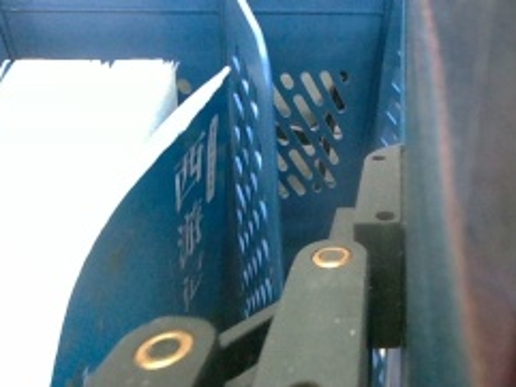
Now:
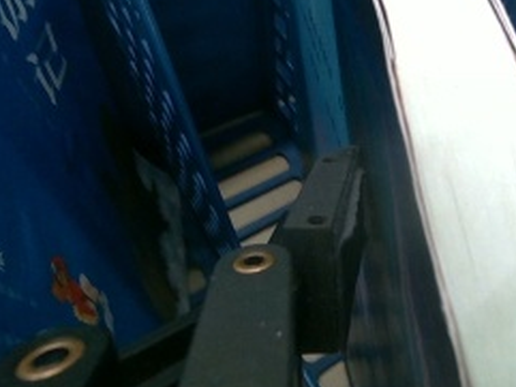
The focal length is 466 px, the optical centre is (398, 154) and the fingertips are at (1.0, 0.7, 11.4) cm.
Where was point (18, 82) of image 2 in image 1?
[173, 299]
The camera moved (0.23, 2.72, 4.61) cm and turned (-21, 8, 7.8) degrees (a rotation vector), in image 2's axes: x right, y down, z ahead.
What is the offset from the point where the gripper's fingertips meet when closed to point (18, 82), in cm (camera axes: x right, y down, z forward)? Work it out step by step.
Same point in image 1: (173, 299)
Lens distortion: small
With the camera's turn undone = (173, 299) rotated by (21, -8, -7.8) degrees = (114, 162)
Shift in x = 114 − 18 = 96 px
Pixels from centre = 114 − 398 = -284 px
Depth = (focal length × move right − pixels from centre × move ahead) ÷ shift = (466 × 0.23 − (-284) × 4.61) ÷ 96 = (107.18 − (-1309.24)) ÷ 96 = 1416.42 ÷ 96 = 14.8 cm
Right of the camera = (x − centre x) × depth ÷ focal length = (18 − 398) × 14.8 ÷ 466 = -12.1 cm
Down from the camera = (y − centre y) × depth ÷ focal length = (82 − 154) × 14.8 ÷ 466 = -2.3 cm
From the fingertips = (right, down, depth) − fingertips = (-12.1, -2.3, 14.8) − (1.0, 0.7, 11.4) = (-13.1, -3.0, 3.4) cm
Between the fingers? no
